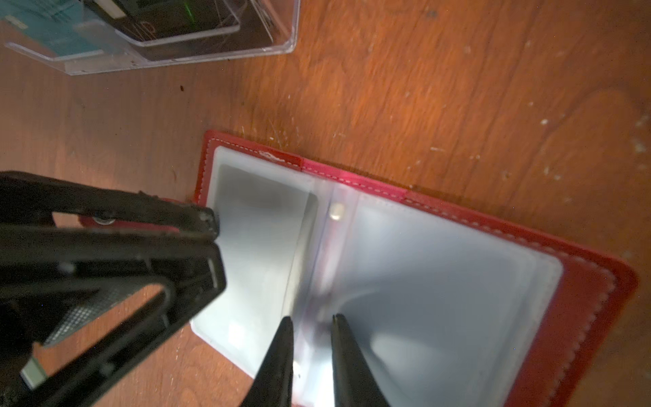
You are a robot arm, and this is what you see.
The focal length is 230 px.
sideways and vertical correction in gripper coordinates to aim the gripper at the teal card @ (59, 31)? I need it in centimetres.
left: 14.5 centimetres / up: 10.9 centimetres
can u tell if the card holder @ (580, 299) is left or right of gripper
right
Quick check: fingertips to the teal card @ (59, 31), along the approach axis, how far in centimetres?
10.0 centimetres
